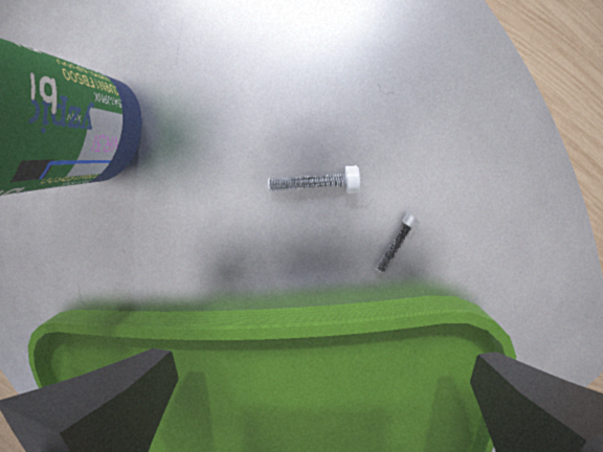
From the lens, the bolt at [398, 242] is about 0.118 meters away.
As the crow flies, the bolt at [398, 242] to pixel [484, 203] is 0.041 meters.
Checking pixel [567, 97] against pixel [589, 363], the farther from the camera turns out to be pixel [589, 363].
Seen from the camera, pixel [439, 212] lies at a depth of 0.120 meters.
From where the picture was taken, pixel [484, 203] is about 0.118 meters away.
The photo places pixel [482, 295] at a depth of 0.125 meters.
